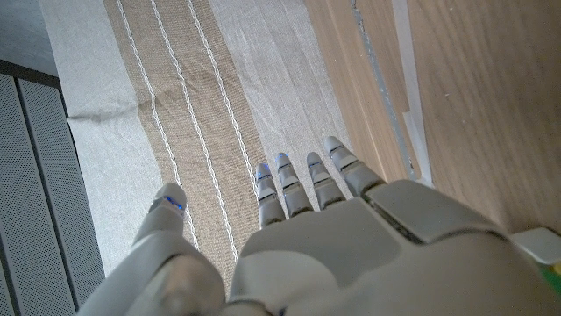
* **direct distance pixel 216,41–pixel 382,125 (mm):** 509
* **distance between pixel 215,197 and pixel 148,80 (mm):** 394
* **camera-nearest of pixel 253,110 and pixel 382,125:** pixel 382,125
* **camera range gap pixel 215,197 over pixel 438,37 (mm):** 417
